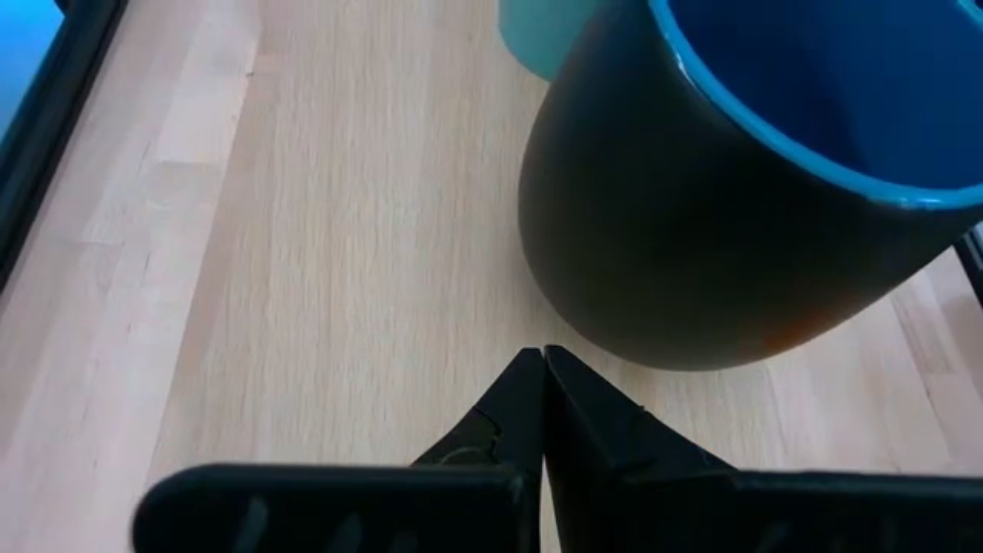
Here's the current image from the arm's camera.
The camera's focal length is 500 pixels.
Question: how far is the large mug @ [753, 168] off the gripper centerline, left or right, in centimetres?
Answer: From here, 3.9 centimetres right.

